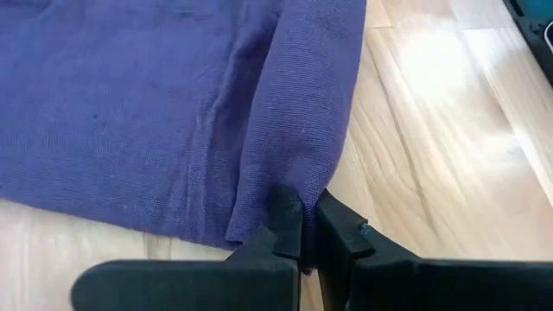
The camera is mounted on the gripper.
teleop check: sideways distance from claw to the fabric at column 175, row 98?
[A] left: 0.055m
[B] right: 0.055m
A

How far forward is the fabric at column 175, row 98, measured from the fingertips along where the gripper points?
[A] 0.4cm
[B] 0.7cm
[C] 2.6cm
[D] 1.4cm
C

